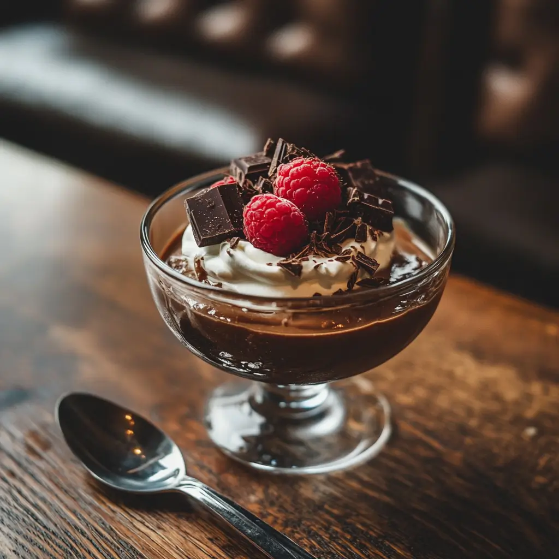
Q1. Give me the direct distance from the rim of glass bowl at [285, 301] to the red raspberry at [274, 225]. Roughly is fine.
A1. ~3 cm

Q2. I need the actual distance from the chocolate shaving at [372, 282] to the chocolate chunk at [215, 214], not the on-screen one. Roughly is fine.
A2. My estimate is 6 cm.

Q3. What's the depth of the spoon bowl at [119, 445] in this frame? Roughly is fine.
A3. Approximately 34 cm.

